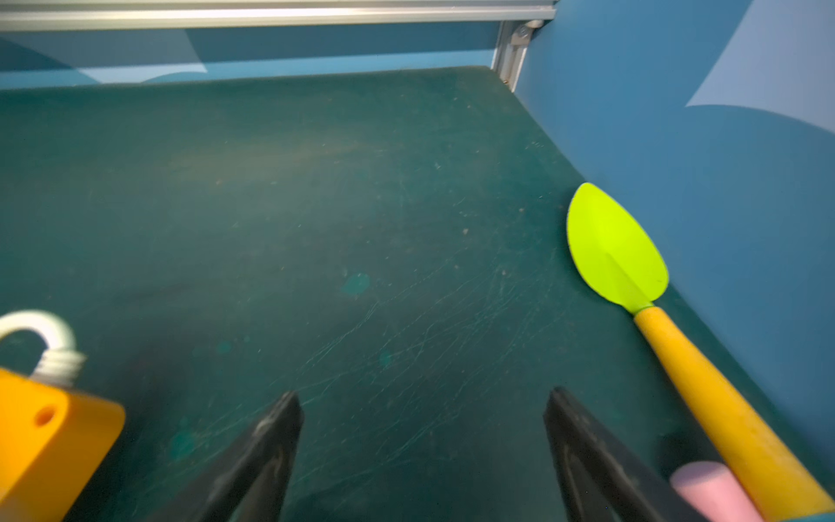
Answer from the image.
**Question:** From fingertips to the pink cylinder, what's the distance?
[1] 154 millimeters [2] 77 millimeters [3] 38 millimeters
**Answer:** 1

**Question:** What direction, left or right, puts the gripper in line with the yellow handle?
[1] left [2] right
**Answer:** 2

